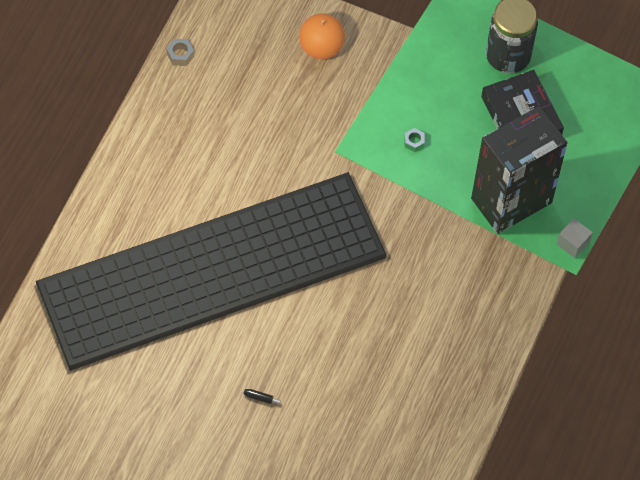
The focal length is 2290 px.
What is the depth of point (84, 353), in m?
2.89
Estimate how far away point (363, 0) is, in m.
4.04
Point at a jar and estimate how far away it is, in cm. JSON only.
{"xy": [512, 35], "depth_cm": 301.1}
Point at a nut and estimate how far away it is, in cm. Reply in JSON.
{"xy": [183, 58], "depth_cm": 308.1}
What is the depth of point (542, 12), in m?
4.04
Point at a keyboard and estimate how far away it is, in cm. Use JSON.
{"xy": [209, 270], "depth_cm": 294.4}
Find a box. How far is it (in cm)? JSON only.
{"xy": [518, 169], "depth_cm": 284.5}
